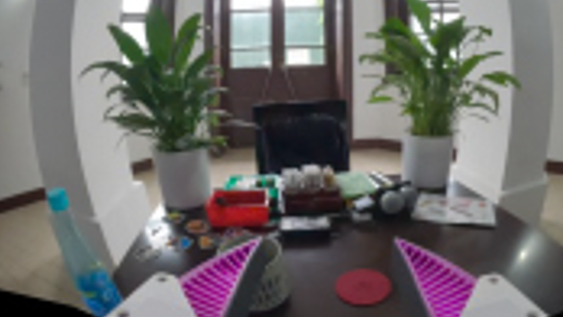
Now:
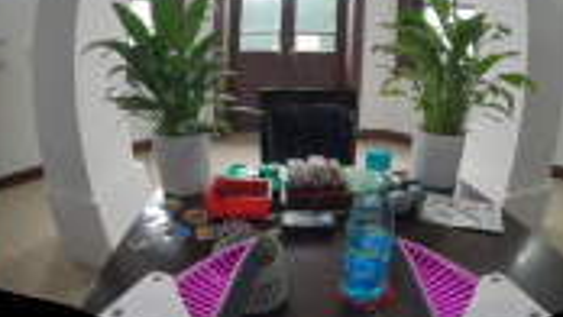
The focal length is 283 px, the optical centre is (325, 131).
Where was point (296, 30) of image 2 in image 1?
[285, 45]
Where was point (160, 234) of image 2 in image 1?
[163, 245]
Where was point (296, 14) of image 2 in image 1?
[284, 29]
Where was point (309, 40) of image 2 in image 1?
[299, 53]
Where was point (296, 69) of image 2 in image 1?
[287, 83]
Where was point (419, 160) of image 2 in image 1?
[409, 162]
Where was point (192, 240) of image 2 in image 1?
[195, 249]
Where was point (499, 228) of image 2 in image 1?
[492, 222]
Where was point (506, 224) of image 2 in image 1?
[499, 219]
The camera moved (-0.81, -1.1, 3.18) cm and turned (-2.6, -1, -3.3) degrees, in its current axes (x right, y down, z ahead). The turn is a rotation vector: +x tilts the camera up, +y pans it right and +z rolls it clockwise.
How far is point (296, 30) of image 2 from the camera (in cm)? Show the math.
Same point in image 1: (285, 45)
Lens distortion: small
Corrected for the turn = (285, 45) rotated by (2.6, 1, 3.3) degrees = (295, 29)
Parallax in x = 295 − 296 = -1 px, too small to triangulate
Estimated depth ≈ 374.4 cm
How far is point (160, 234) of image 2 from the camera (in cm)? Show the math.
Same point in image 1: (163, 245)
Lens distortion: too large to triangulate
Estimated depth ≈ 48.6 cm
